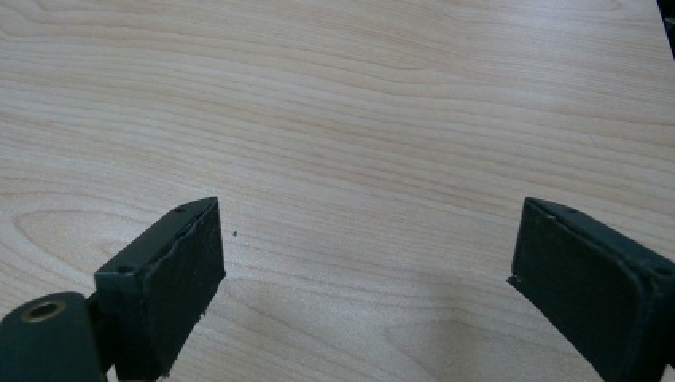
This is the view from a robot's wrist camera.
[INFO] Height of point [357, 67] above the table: 0.0 inches.
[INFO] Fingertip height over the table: 0.8 inches.
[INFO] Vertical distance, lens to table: 4.7 inches.
